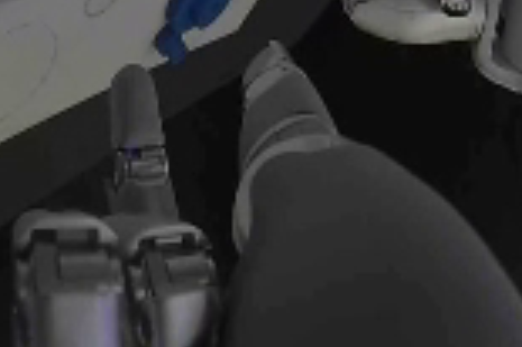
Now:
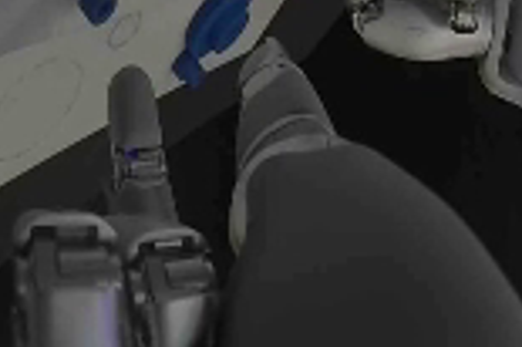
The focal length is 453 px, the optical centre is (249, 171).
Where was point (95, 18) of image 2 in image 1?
out of view
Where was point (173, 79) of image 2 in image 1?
[155, 54]
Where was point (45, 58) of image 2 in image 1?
[18, 23]
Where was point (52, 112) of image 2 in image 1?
[27, 82]
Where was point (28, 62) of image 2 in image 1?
[0, 25]
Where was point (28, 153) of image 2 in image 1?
[3, 123]
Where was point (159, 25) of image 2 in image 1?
out of view
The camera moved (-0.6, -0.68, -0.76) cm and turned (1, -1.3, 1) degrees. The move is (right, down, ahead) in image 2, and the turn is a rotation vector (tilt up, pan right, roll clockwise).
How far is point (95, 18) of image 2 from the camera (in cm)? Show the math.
In image 1: out of view, so can't triangulate
Depth by eye ≈ 15.7 cm
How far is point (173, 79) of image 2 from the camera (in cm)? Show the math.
In image 1: (155, 54)
Lens distortion: too large to triangulate
Depth by eye ≈ 35.8 cm
